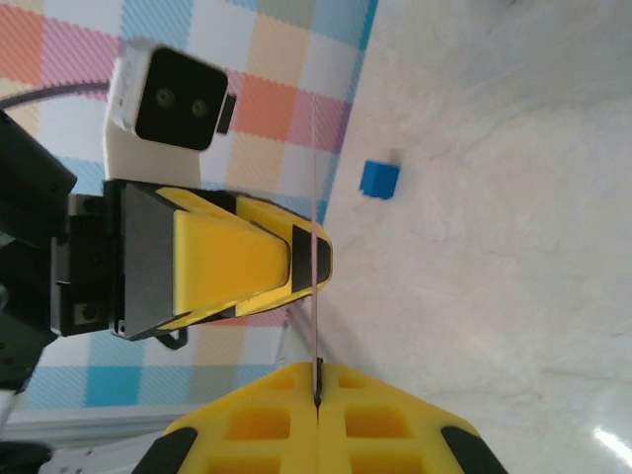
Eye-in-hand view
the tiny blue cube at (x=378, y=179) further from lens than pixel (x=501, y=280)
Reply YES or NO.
YES
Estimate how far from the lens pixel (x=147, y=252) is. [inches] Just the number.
5.3
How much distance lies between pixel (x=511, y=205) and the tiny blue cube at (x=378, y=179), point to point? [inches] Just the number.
6.9
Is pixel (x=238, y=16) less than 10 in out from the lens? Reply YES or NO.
NO
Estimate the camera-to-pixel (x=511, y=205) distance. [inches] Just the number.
12.4
